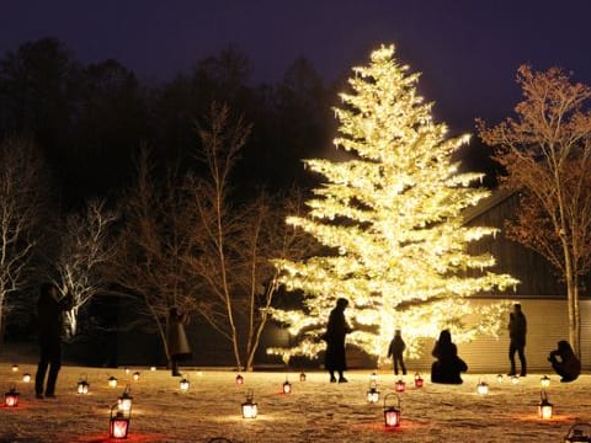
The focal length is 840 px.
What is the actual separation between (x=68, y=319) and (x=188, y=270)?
42.7 feet

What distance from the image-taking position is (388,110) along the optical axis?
27599 mm

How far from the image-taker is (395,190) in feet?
89.6

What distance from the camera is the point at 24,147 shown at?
4195cm

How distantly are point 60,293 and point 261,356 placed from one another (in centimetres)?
1092

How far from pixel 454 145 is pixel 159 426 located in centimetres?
1851

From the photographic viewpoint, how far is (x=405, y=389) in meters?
18.1

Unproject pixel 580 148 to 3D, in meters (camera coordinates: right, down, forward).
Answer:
(10.67, -2.74, 31.02)

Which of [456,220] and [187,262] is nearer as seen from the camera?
[456,220]

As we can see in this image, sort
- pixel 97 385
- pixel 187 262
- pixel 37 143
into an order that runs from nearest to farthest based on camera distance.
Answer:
pixel 97 385 → pixel 187 262 → pixel 37 143

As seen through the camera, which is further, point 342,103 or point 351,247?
point 342,103

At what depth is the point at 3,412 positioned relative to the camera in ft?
40.9

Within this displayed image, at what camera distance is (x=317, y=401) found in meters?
14.9

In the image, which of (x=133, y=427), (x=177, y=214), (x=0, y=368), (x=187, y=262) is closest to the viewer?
(x=133, y=427)

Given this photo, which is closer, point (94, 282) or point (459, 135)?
point (459, 135)

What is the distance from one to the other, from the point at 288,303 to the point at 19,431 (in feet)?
112

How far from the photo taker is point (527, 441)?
9.73 m

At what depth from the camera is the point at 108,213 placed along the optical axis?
144 feet

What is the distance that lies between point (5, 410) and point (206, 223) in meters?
18.4

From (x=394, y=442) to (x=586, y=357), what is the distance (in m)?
28.1

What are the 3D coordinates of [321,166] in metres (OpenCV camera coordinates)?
(0.87, -1.79, 27.41)

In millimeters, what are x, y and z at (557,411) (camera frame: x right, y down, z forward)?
(4227, 3074, 13396)

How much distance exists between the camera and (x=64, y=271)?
1769 inches
